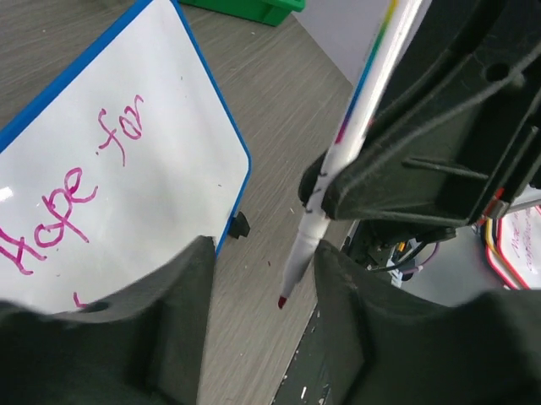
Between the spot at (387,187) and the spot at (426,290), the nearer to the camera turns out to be the spot at (387,187).
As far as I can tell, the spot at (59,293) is 18.2 centimetres from the camera.
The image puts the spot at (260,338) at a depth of 36.1 centimetres.
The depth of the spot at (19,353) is 3.6 centimetres.
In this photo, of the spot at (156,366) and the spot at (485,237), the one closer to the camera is the spot at (156,366).
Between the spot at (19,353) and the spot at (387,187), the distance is 12.1 centimetres.
